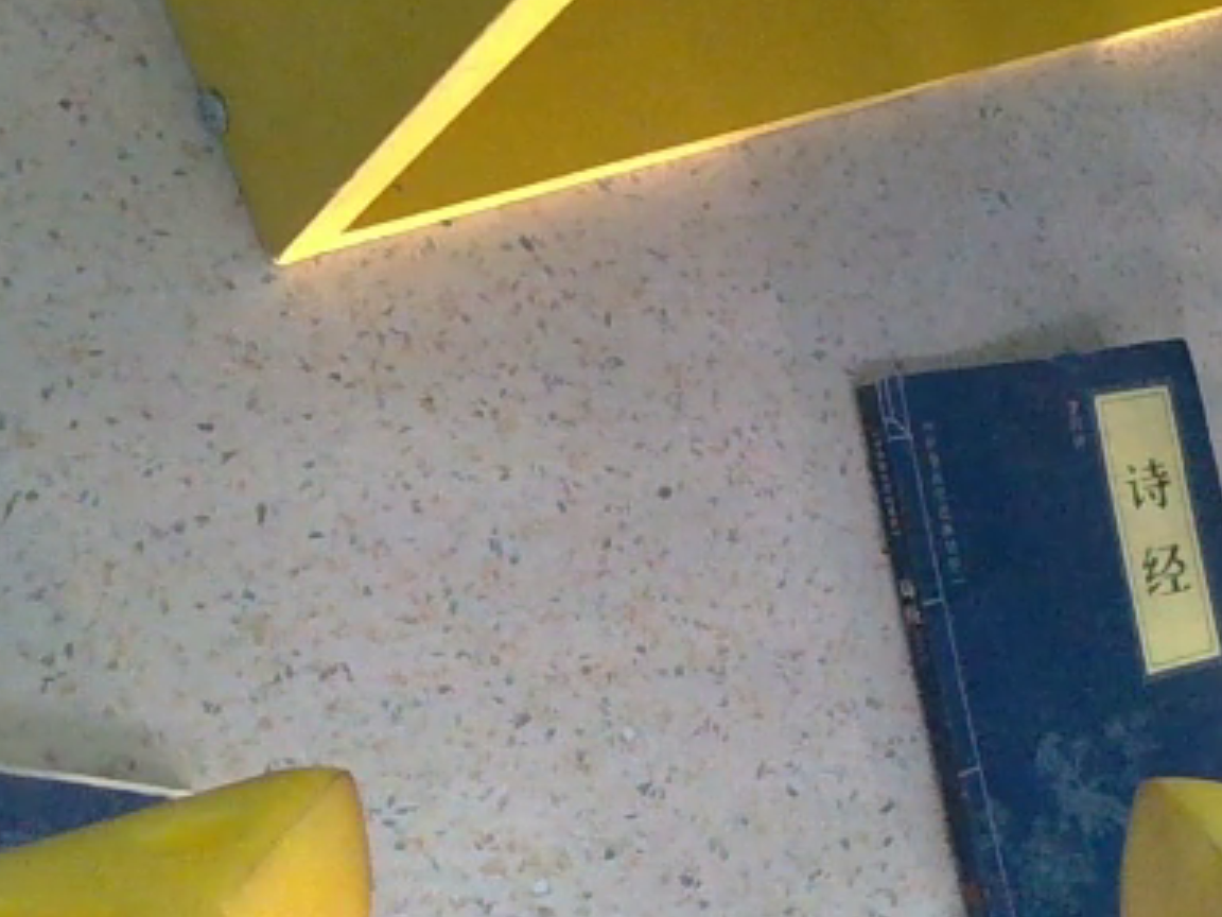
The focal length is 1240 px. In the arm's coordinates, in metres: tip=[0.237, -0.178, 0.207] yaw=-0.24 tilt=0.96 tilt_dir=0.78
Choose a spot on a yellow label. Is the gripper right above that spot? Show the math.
Yellow label: pixel (1140, 428)
Spot straight below the gripper: (161, 792)
Gap right in the image ≈ 0.285 m
Gap up in the image ≈ 0.116 m
Image right, in the arm's axes = (cos(yaw), sin(yaw)) = (cos(-0.24), sin(-0.24)) = (0.971, -0.238)
Image up, in the arm's axes = (-sin(yaw), cos(yaw)) = (0.238, 0.971)
Move = gap right × image right + gap up × image up = 0.285 × (0.971, -0.238) + 0.116 × (0.238, 0.971) = (0.304, 0.045) m
Target = tip + move = (0.237, -0.178) + (0.304, 0.045) = (0.541, -0.133) m
Distance to move = √(0.304² + 0.045²) = 0.307 m
Lined up (within 0.02 m)? 0.307 ≥ 0.02, so no
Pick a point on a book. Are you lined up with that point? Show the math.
Book: pixel (1054, 514)
Spot straight below the gripper: (161, 792)
Gap right in the image ≈ 0.251 m
Gap up in the image ≈ 0.084 m
Image right, in the arm's axes = (cos(yaw), sin(yaw)) = (cos(-0.24), sin(-0.24)) = (0.971, -0.238)
Image up, in the arm's axes = (-sin(yaw), cos(yaw)) = (0.238, 0.971)
Move = gap right × image right + gap up × image up = 0.251 × (0.971, -0.238) + 0.084 × (0.238, 0.971) = (0.264, 0.022) m
Target = tip + move = (0.237, -0.178) + (0.264, 0.022) = (0.501, -0.156) m
Distance to move = √(0.264² + 0.022²) = 0.265 m
Lined up (within 0.02 m)? 0.265 ≥ 0.02, so no
